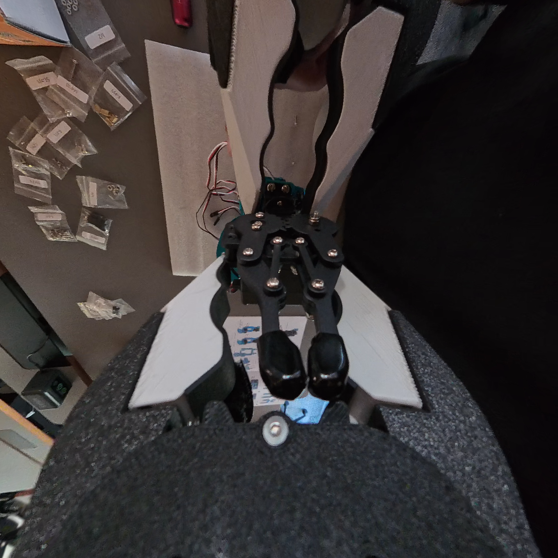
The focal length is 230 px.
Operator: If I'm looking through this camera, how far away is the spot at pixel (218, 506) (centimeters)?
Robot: around 4.1 cm
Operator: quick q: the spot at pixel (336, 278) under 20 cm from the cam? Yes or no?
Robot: yes
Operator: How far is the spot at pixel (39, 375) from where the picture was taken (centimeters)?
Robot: around 52.7 cm
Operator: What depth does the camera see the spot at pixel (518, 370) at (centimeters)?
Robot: around 17.1 cm
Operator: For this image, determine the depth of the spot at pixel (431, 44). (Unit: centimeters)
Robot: around 103.5 cm
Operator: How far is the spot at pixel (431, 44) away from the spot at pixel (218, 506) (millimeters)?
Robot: around 1617 mm
